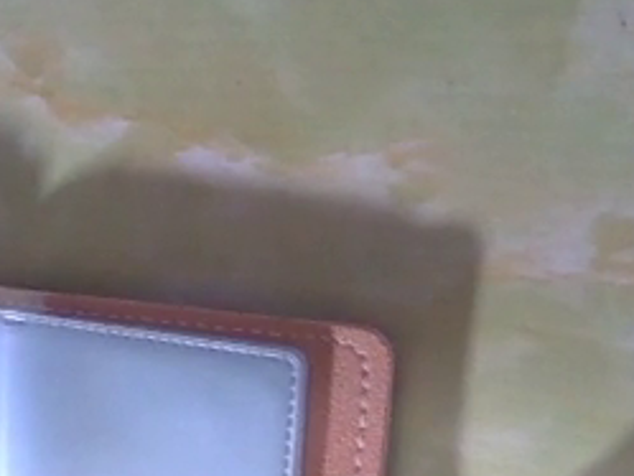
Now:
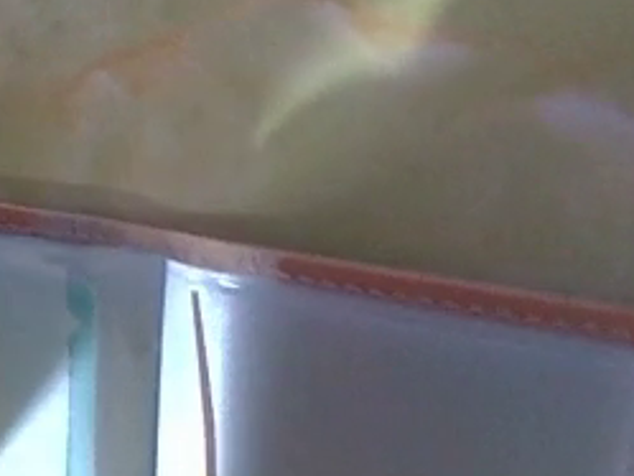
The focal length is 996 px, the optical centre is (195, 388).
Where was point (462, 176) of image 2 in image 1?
[135, 212]
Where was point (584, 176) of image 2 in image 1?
[212, 204]
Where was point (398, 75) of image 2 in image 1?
[86, 144]
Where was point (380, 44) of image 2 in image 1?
[71, 123]
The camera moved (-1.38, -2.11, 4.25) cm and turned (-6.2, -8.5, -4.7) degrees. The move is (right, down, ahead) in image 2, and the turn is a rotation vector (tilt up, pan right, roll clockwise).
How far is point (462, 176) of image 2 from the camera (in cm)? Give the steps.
Match in image 1: (135, 212)
Lens distortion: small
Without the rotation = (135, 212) rotated by (6.2, 8.5, 4.7) degrees = (303, 99)
Parallax in x = 303 − 462 = -159 px
Pixels from centre = 303 − 195 = 108 px
Depth = (focal length × move right − pixels from centre × move ahead) / parallax = (996 × (-1.38) − 108 × 4.25) / (-159) = (-1374.48 − 459) / (-159) = -1833.48 / (-159) = 11.5 cm
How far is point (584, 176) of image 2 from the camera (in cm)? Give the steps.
Match in image 1: (212, 204)
Lens distortion: small
Without the rotation = (212, 204) rotated by (6.2, 8.5, 4.7) degrees = (384, 94)
Parallax in x = 384 − 584 = -200 px
Pixels from centre = 384 − 195 = 189 px
Depth = (focal length × move right − pixels from centre × move ahead) / parallax = (996 × (-1.38) − 189 × 4.25) / (-200) = (-1374.48 − 803.25) / (-200) = -2177.73 / (-200) = 10.9 cm
